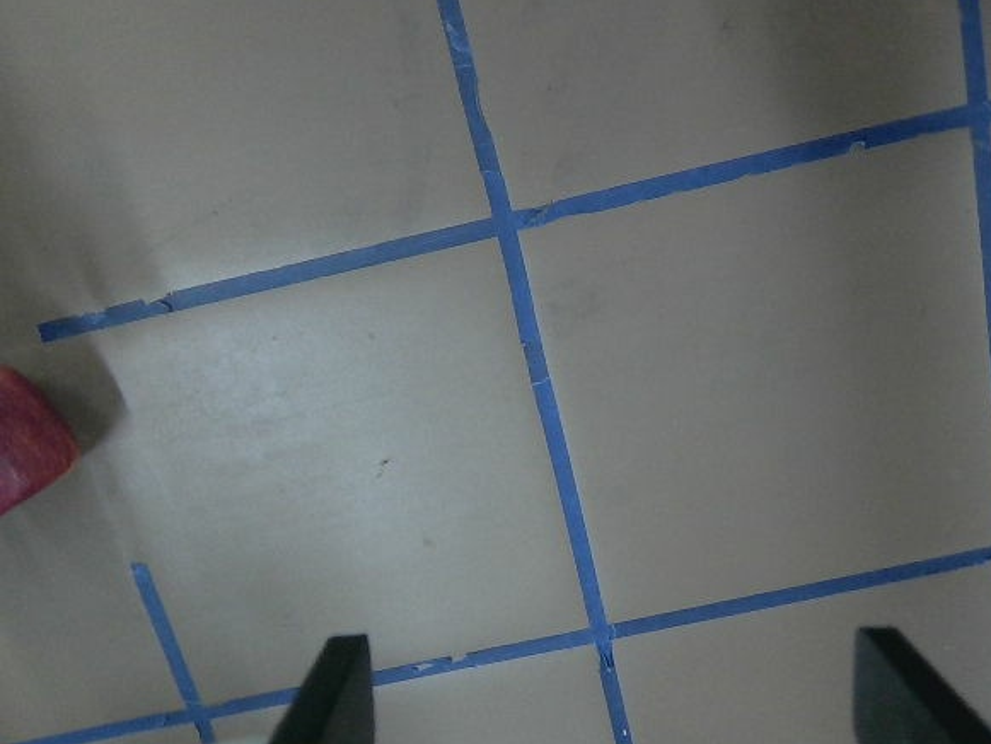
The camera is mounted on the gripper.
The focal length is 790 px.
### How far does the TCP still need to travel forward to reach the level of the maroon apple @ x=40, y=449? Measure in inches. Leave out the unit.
9.0

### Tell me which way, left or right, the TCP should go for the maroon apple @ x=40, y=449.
left

